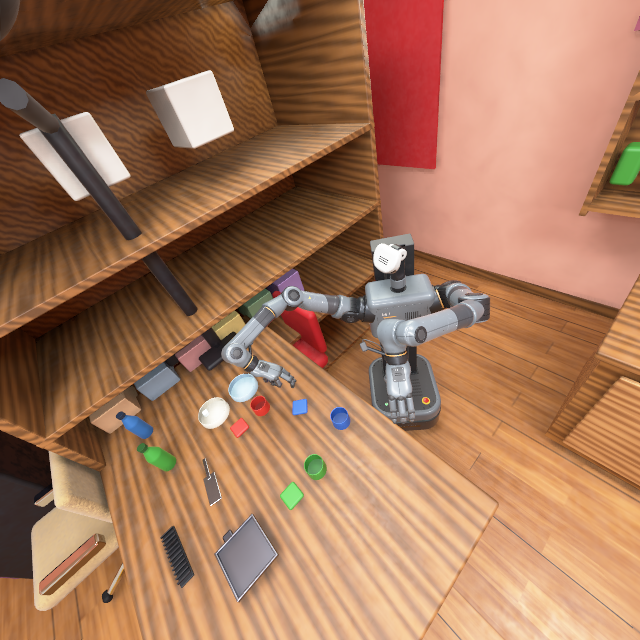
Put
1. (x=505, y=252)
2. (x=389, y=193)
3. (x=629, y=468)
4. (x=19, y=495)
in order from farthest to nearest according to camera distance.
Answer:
(x=389, y=193)
(x=505, y=252)
(x=19, y=495)
(x=629, y=468)

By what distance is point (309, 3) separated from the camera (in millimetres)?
1424

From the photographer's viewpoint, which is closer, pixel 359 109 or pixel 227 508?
pixel 227 508

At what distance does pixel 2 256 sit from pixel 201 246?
984mm

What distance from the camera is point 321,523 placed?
39.73 inches

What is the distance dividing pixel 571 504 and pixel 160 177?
292.7cm

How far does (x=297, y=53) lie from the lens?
1644mm

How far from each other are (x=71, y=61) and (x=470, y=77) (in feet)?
7.336

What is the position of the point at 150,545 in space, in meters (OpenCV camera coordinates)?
(-0.641, 0.853, 1.086)

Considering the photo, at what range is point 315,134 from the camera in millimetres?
1687

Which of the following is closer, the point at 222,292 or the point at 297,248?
the point at 222,292

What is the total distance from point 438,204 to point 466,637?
2.790 metres

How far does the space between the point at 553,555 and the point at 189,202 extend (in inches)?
93.94

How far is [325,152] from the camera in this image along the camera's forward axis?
1.471 m

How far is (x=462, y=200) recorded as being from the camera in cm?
239.8

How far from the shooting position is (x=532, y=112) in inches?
68.91

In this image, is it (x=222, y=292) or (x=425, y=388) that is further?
(x=425, y=388)

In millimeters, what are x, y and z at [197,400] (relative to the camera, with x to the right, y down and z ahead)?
(-645, 424, 1512)

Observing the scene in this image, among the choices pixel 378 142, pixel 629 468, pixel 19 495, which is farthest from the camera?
pixel 378 142

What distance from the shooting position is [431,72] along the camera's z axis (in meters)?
1.961

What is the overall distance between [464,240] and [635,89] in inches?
55.84

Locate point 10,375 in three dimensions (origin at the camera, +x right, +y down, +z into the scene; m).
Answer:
(-1.338, 0.240, 1.241)

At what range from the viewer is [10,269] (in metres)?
1.273
